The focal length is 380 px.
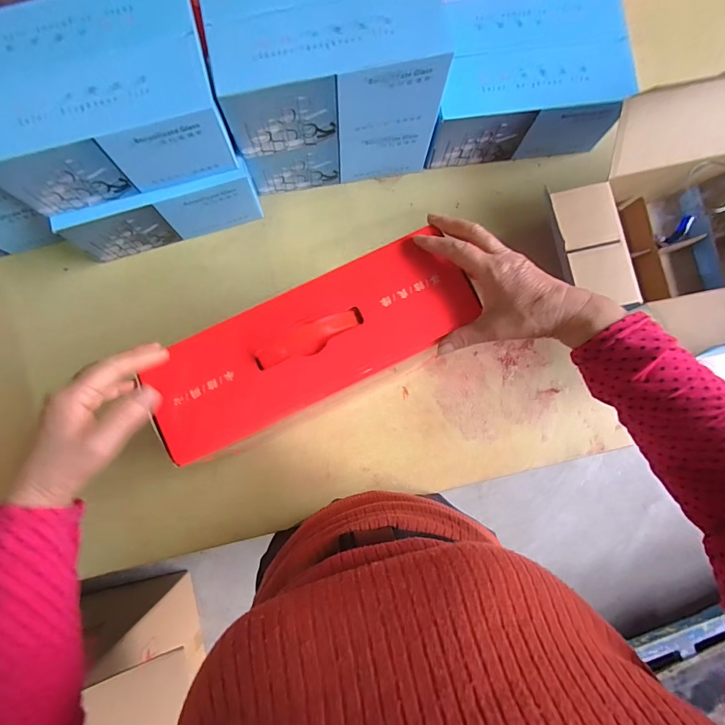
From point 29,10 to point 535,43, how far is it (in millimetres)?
680

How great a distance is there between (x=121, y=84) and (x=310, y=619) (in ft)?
1.985

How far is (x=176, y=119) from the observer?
46.9cm

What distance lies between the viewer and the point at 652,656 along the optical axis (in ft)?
3.319

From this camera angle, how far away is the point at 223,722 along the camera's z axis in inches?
7.23

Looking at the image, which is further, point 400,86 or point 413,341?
point 400,86

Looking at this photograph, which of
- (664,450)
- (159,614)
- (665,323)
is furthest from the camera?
(159,614)

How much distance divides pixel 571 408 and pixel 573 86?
1.611 ft

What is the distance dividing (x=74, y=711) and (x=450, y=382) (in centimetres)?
58.3

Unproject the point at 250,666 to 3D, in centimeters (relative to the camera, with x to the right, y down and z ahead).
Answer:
(-6.5, 17.7, 20.4)

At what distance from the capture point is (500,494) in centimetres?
134.8

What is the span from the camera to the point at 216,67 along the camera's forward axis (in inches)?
18.73

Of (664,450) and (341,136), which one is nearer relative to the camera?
(664,450)

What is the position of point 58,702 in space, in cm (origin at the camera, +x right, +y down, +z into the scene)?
(-22.0, 24.7, 24.5)

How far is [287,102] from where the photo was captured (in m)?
0.506

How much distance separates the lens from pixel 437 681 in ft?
0.590

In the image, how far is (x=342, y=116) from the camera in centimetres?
54.5

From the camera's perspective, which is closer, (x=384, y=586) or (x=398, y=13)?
(x=384, y=586)

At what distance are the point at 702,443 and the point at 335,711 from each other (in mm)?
316

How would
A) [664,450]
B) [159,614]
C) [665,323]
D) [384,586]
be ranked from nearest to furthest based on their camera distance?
[384,586], [664,450], [665,323], [159,614]

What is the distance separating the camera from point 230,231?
0.683 meters

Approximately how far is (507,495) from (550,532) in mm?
183

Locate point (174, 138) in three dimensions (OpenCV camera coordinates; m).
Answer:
(-0.239, -0.280, 0.491)
